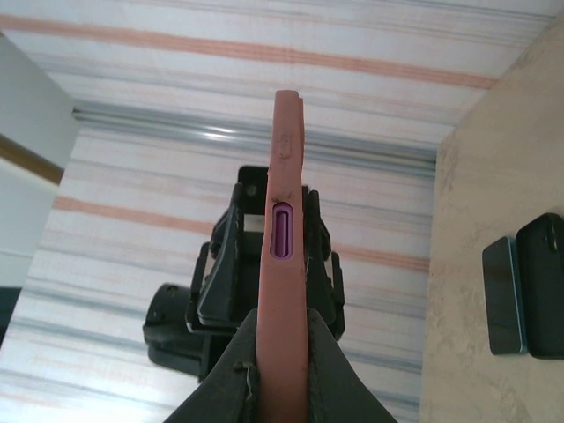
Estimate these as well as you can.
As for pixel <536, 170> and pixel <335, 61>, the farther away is pixel <335, 61>.
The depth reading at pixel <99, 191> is 35 inches.
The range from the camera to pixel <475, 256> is 22 inches.
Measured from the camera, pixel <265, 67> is 26 inches away.
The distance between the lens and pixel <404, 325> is 31 inches.
